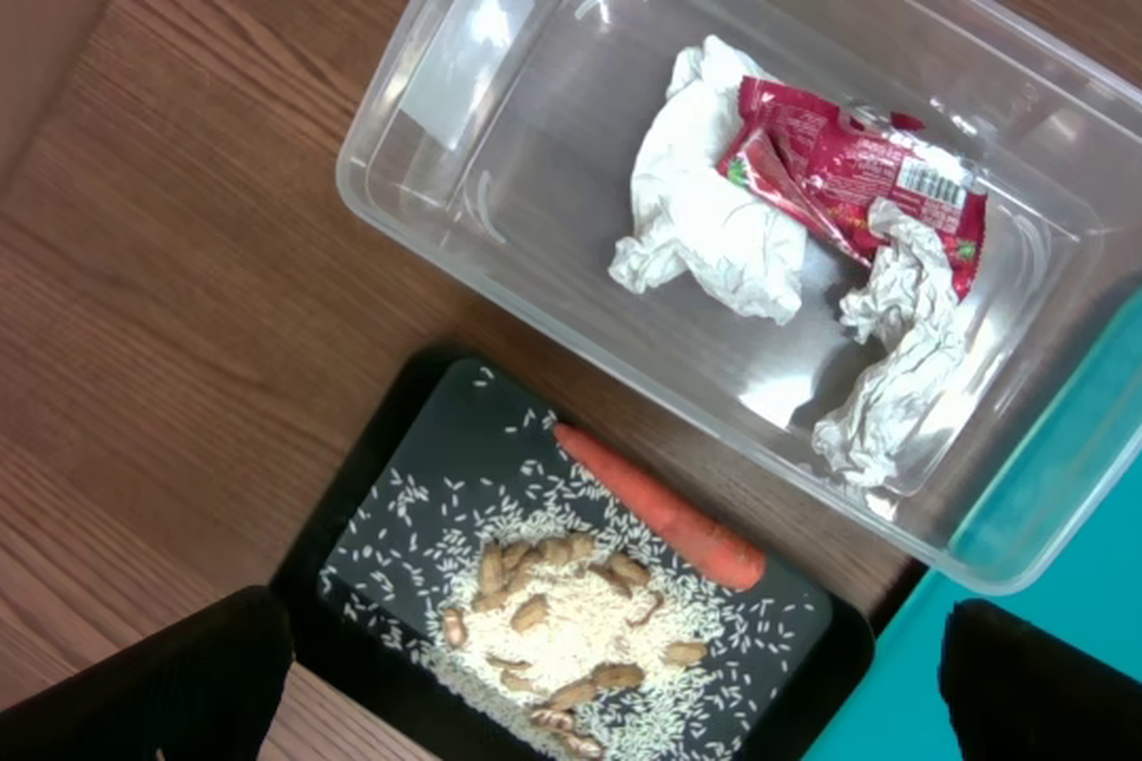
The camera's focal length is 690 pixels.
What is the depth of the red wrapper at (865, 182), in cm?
32.3
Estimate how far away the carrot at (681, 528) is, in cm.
34.8
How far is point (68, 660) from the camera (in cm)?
39.8
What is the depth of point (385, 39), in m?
0.37
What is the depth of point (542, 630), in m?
0.38
